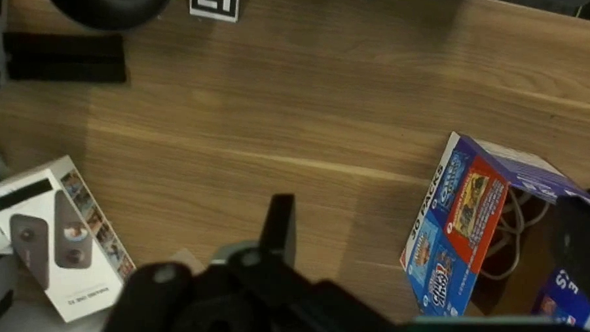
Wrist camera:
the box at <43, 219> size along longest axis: 242 mm
